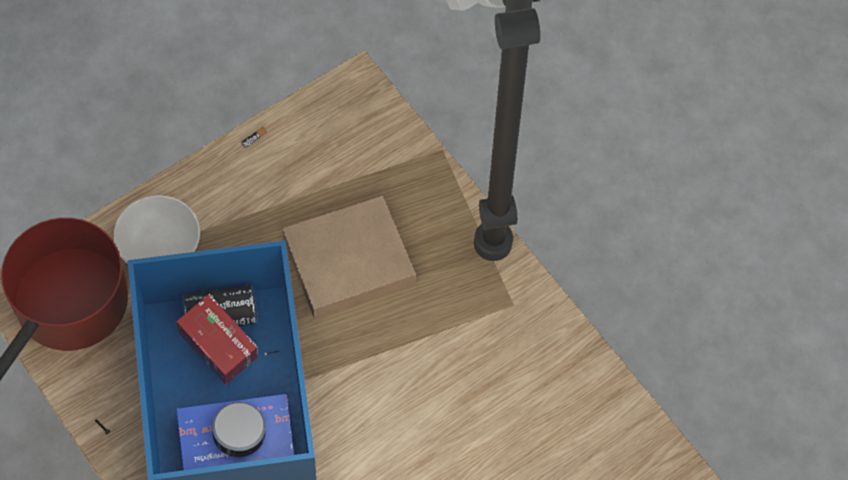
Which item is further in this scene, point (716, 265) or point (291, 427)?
point (716, 265)

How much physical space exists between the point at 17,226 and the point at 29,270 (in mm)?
762

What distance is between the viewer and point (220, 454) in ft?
9.271

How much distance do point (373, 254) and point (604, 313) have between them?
2.817 ft

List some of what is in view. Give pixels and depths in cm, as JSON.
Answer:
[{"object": "bowl", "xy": [156, 228], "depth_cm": 307.1}]

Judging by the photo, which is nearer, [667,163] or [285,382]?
[285,382]

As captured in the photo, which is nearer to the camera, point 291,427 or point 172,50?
point 291,427

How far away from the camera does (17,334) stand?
9.363 ft

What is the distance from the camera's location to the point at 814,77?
3.997 m

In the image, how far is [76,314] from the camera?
117.94 inches

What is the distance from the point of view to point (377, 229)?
3.039 meters

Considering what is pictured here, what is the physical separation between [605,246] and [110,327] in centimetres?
124.8

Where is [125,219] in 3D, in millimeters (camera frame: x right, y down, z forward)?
(-522, -36, 3052)

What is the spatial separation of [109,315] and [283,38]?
1.233m

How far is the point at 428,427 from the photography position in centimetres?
293.4

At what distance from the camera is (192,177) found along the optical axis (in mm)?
3123

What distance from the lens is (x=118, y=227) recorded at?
119.65 inches

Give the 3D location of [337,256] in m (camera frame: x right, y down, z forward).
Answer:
(-0.149, 0.028, 3.013)
